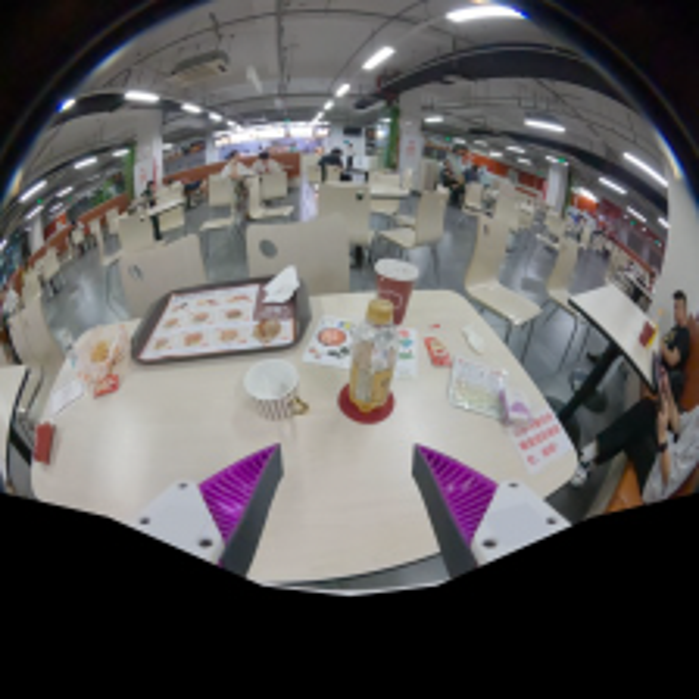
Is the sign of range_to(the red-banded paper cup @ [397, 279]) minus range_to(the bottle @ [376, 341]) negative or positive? Positive
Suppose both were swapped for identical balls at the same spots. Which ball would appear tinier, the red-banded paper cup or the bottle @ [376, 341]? The red-banded paper cup
